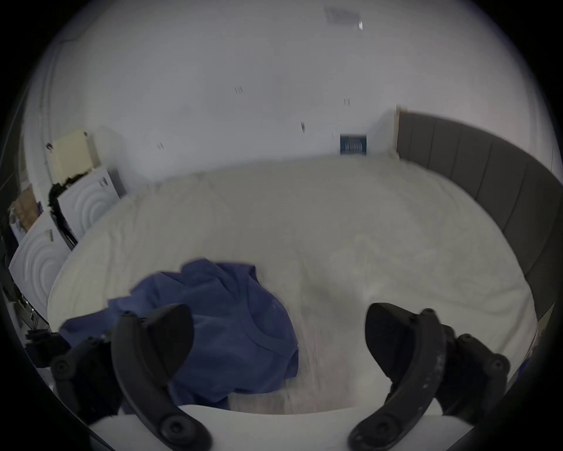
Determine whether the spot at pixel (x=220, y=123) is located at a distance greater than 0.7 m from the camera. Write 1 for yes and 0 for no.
1

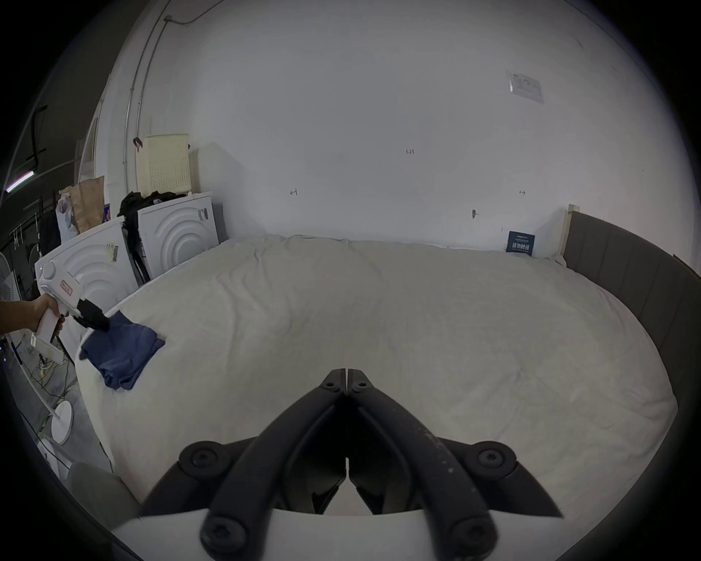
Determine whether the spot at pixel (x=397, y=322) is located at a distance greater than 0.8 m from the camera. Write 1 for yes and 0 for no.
0

